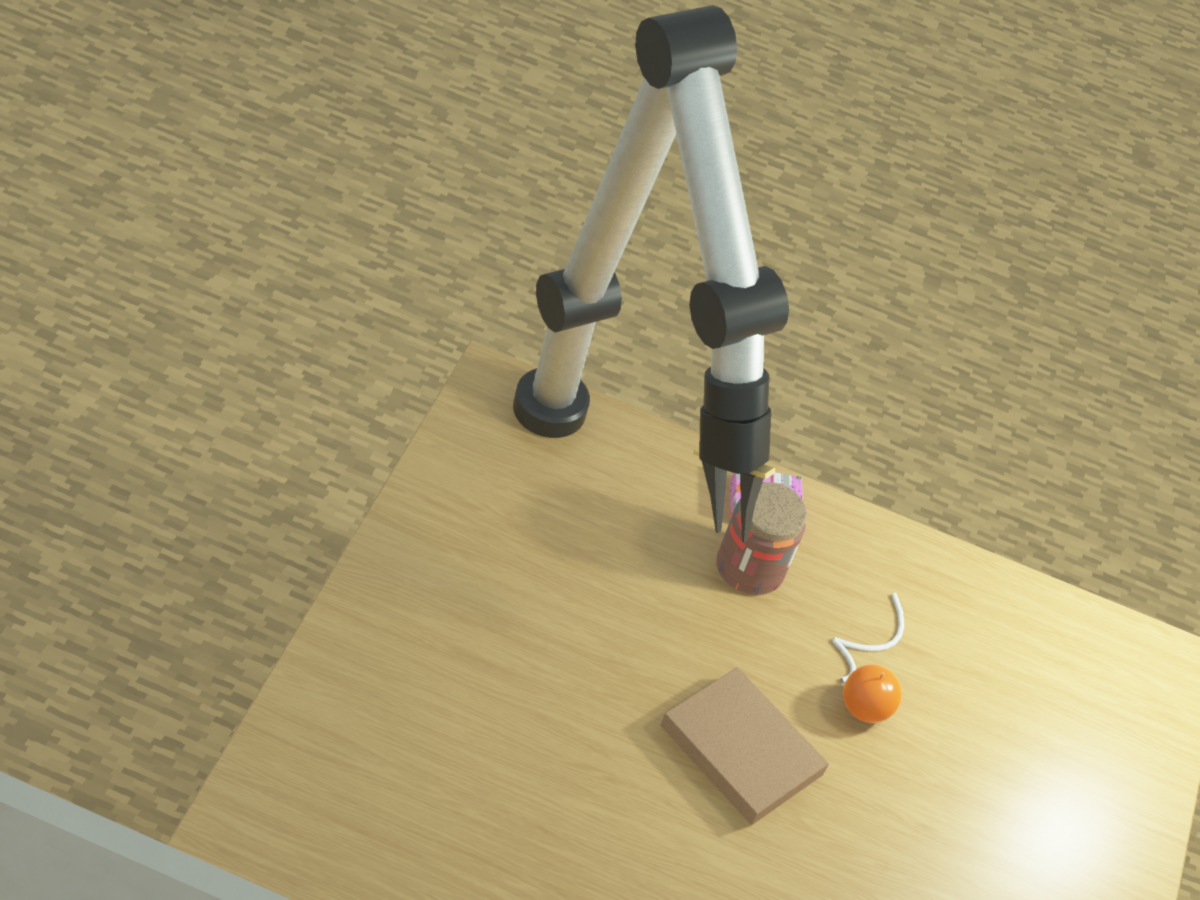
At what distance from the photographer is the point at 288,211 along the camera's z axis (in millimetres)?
3447

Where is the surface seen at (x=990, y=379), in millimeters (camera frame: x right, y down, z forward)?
(669, -121, 3504)

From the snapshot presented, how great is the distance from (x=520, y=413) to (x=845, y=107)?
5.682ft

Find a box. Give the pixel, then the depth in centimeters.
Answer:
(744, 745), 214.0 centimeters

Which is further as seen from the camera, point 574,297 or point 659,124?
point 574,297

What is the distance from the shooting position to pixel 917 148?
3868 mm

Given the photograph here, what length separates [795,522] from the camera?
2232mm

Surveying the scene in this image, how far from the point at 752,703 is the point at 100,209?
1.684 meters

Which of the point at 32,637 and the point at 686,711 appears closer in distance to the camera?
the point at 686,711

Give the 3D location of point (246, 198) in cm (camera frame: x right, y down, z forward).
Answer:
(-59.6, -42.4, 344.9)

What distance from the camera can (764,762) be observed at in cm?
213.1

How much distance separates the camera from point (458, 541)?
2.273 metres

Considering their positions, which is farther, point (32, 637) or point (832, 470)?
point (832, 470)

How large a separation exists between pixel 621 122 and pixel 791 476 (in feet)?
4.971

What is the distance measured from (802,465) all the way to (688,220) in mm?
565

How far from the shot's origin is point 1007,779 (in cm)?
220.6

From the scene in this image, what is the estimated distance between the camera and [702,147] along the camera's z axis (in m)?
1.933

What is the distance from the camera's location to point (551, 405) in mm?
2376
